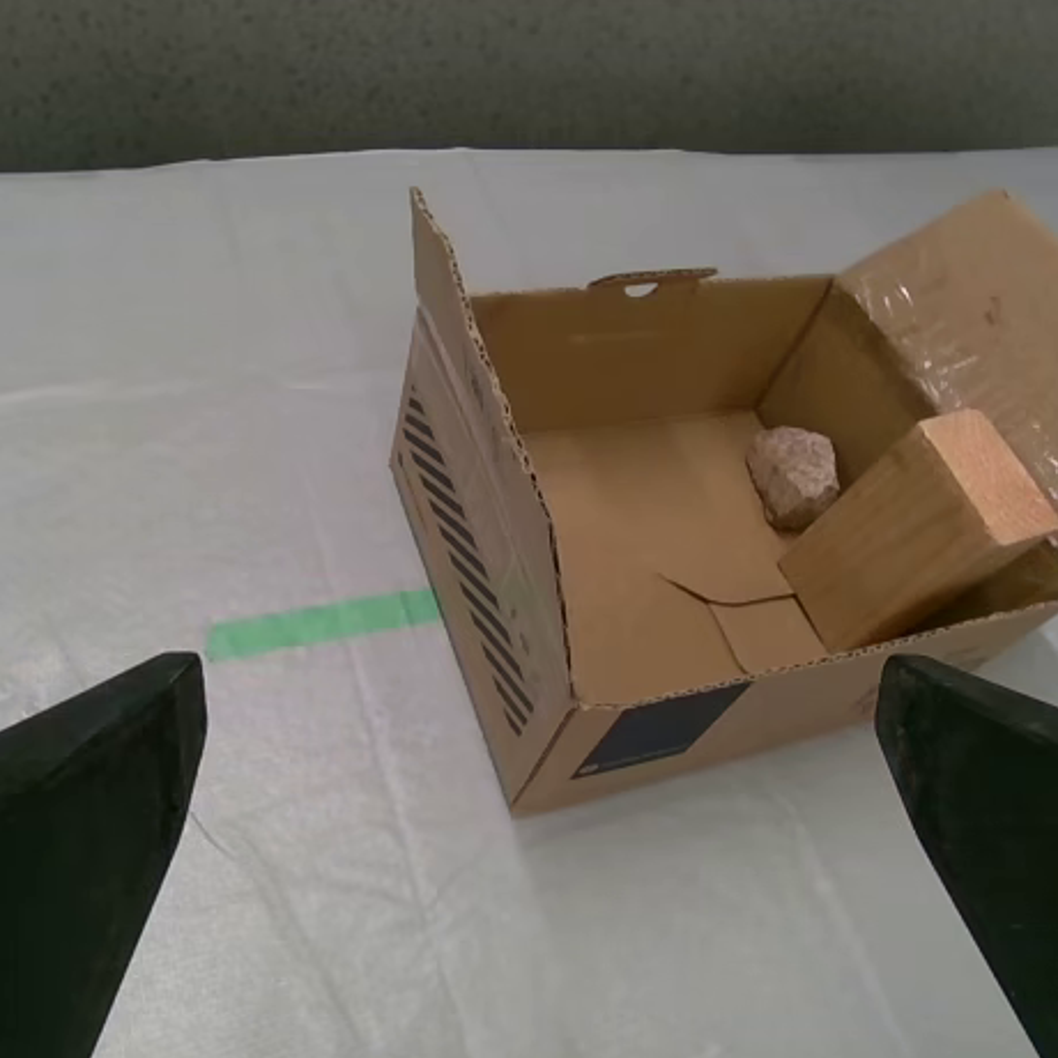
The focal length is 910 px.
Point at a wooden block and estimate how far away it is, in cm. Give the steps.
Position in the image: (918, 530)
Edge pixels: (801, 604), (1015, 457)
Span in pixels = sqrt((1015 - 801)**2 + (604 - 457)**2) = 260 px
Physical span ~ 11.2 cm
Depth = focal length * physical span / span in pixels = 910 * 11.2 / 260 = 39.2 cm
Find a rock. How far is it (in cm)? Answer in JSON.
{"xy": [799, 472], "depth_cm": 43.8}
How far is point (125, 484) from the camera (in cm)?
40.7
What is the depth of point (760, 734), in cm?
35.2
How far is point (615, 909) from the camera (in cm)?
33.2
